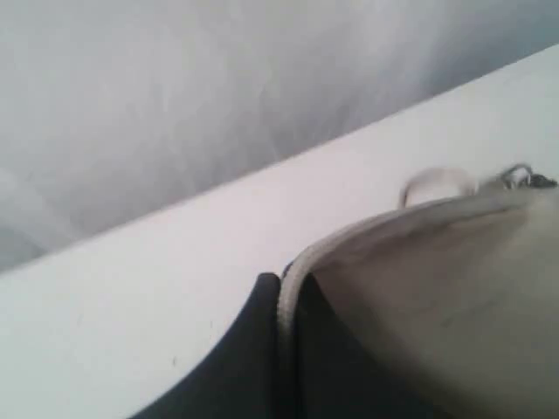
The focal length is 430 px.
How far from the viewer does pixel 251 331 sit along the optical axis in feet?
0.280

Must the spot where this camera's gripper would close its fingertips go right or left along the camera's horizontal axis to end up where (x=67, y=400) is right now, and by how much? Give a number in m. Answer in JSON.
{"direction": "left", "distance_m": 0.170}

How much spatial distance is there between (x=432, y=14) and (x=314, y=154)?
20.3 centimetres

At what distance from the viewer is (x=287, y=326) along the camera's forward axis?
94 millimetres

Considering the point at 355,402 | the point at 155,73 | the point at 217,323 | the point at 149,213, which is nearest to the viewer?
the point at 355,402

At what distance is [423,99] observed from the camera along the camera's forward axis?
21.85 inches

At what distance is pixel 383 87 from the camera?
0.532 m

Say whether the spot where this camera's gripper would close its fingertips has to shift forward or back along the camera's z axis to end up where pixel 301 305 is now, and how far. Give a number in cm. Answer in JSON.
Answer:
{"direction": "back", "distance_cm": 2.4}

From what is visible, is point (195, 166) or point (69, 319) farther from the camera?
point (195, 166)

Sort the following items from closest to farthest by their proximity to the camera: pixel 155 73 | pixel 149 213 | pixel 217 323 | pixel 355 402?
pixel 355 402, pixel 217 323, pixel 155 73, pixel 149 213

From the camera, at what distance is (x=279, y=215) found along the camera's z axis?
0.434 metres

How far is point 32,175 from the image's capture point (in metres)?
0.485

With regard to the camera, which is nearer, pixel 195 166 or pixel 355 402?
pixel 355 402

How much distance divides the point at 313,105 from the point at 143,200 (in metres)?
0.245

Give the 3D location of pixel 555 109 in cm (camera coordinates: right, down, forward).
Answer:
(27.4, -7.9, 42.8)

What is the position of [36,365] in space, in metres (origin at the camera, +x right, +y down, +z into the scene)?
(-0.212, 0.154, 0.381)

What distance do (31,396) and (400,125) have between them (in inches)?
17.35

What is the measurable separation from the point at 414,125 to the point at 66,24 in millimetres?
364

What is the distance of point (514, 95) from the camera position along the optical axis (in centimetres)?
46.5

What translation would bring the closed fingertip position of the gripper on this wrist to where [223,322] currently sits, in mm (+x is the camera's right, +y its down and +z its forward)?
(-47, 78, 238)

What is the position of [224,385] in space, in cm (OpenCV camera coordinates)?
(-0.8, 3.0, 6.7)

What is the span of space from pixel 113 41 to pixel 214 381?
0.418 metres

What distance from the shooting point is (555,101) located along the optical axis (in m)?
0.437

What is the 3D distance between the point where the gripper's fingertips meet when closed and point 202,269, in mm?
302

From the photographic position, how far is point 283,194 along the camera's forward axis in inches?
17.92

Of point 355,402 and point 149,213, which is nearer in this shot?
point 355,402

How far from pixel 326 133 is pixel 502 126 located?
20.3cm
